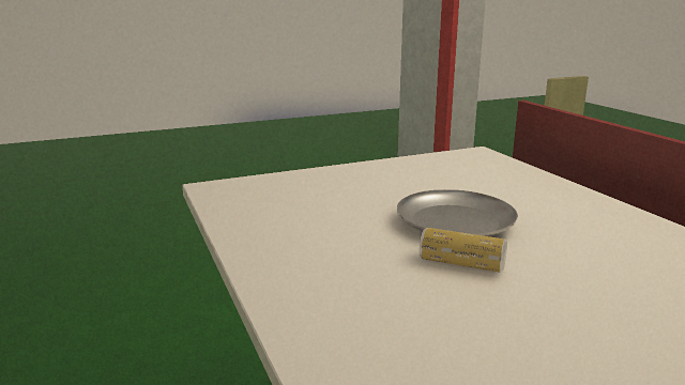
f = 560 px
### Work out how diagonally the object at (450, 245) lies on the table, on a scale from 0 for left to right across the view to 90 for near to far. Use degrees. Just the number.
22

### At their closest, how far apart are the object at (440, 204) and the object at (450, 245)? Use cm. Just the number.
2.5

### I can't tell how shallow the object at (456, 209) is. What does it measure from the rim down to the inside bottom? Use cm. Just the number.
2.2

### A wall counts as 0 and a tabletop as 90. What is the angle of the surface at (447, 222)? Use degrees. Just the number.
90

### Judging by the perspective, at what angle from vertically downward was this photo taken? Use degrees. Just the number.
70

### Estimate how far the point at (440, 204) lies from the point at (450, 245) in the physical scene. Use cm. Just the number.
26.8

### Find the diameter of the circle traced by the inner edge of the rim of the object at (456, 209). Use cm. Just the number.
22.2

